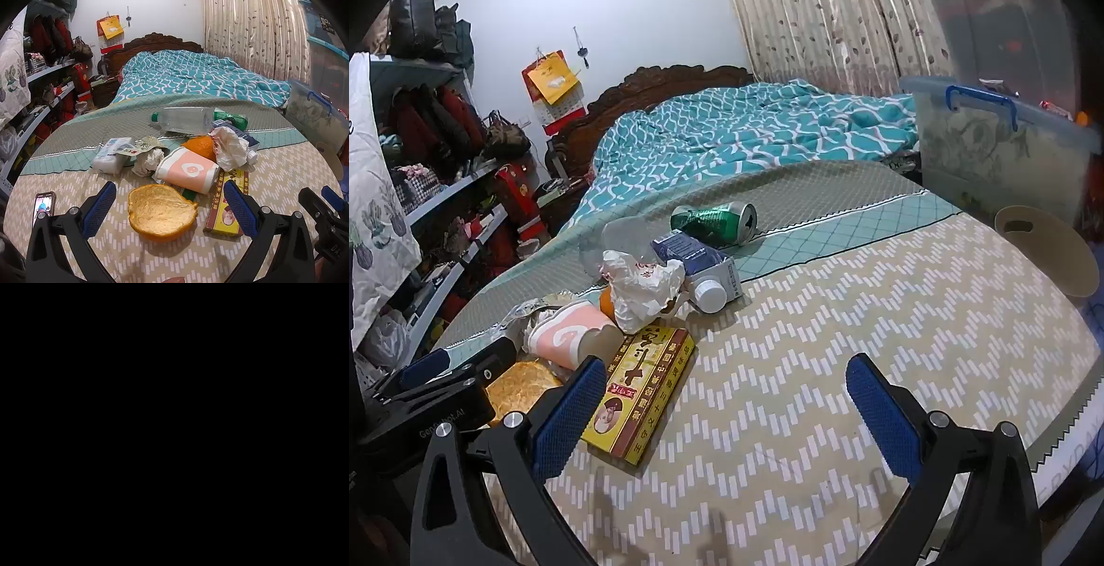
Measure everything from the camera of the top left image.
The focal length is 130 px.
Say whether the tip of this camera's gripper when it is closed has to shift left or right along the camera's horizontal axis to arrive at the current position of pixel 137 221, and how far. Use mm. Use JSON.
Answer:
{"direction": "left", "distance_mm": 39}

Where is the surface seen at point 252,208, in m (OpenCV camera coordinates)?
(0.051, 0.039, 0.067)

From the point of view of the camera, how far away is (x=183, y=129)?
327mm

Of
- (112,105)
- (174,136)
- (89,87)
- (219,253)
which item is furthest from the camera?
(89,87)

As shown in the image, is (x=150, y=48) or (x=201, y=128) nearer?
(x=201, y=128)

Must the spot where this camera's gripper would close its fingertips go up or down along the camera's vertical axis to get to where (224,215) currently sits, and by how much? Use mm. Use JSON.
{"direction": "down", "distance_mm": 66}

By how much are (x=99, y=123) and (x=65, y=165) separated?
0.735ft

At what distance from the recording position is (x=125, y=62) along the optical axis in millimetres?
1747

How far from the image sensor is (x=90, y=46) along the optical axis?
1.421 m

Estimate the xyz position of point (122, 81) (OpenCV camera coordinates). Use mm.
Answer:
(-518, -692, 1244)

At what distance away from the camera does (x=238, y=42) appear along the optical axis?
1195 mm

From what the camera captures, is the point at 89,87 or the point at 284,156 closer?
the point at 284,156

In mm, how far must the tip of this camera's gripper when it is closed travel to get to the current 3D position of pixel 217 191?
106

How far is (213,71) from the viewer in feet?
3.916

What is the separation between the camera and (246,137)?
26.1 cm

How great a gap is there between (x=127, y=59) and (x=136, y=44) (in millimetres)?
311

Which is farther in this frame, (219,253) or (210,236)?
(210,236)

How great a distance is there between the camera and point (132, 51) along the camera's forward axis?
1683 mm

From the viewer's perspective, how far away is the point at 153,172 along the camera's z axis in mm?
259

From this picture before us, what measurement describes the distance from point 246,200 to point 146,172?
0.614 ft

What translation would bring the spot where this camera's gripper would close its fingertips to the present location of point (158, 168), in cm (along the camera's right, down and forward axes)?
(-1.9, -0.2, 7.2)

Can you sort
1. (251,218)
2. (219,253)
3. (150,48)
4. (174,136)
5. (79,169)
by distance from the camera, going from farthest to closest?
1. (150,48)
2. (174,136)
3. (79,169)
4. (219,253)
5. (251,218)

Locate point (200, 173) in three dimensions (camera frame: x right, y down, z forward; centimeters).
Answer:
(4.3, 4.0, 19.0)

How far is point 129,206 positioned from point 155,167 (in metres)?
0.088

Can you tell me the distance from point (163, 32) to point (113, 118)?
2166 mm

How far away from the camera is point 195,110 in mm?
275

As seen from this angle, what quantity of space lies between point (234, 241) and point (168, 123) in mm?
312
